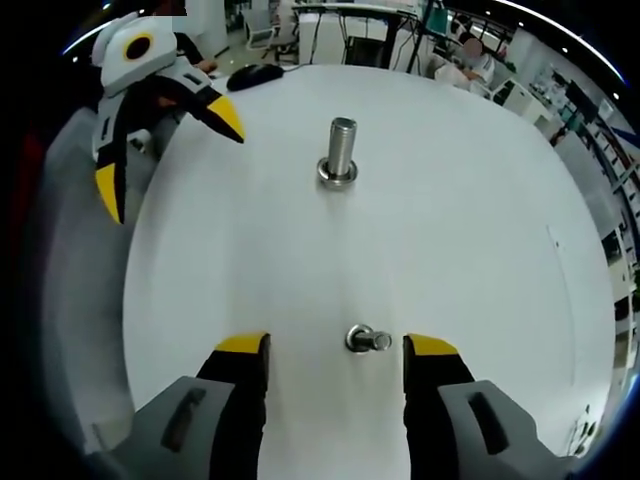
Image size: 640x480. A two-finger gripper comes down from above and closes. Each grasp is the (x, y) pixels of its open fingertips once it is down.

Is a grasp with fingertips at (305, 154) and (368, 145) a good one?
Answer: Yes

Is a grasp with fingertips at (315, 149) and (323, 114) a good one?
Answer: No

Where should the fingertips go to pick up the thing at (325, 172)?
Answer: [[319, 139], [359, 168]]

